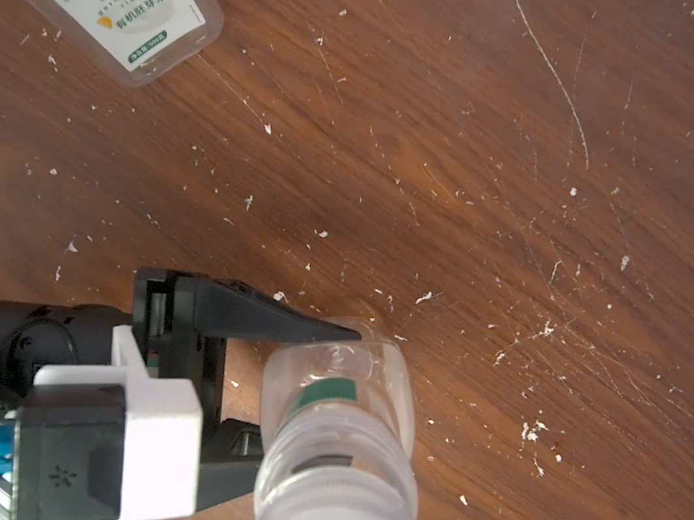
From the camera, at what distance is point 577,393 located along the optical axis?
0.32 meters

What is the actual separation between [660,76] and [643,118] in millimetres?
30

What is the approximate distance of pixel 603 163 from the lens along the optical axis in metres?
0.34

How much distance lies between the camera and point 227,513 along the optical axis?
1.010ft

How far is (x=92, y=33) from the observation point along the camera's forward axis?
0.26 metres

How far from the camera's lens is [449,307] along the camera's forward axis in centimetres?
32.2

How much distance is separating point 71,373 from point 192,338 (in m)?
0.06

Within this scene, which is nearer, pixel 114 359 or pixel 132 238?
pixel 114 359

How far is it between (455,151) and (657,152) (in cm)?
14.1

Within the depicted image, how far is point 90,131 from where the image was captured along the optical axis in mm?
321

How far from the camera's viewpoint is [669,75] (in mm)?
344

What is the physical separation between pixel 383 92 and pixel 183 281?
209mm

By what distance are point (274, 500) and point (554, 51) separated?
350 mm

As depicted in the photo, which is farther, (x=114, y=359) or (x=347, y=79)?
(x=347, y=79)

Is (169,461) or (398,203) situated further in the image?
(398,203)

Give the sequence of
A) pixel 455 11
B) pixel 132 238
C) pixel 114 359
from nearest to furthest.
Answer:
pixel 114 359, pixel 132 238, pixel 455 11

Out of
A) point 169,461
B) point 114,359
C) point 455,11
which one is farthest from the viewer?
point 455,11

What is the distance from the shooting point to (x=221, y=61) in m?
0.33

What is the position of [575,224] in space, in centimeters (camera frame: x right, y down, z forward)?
(16.0, -2.1, 33.0)

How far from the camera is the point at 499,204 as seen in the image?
33.0 cm

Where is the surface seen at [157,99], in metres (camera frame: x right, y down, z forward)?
(-0.138, -0.107, 0.324)

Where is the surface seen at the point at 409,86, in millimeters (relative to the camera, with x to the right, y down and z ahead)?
(43, -113, 333)

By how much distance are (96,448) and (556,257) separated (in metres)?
0.31
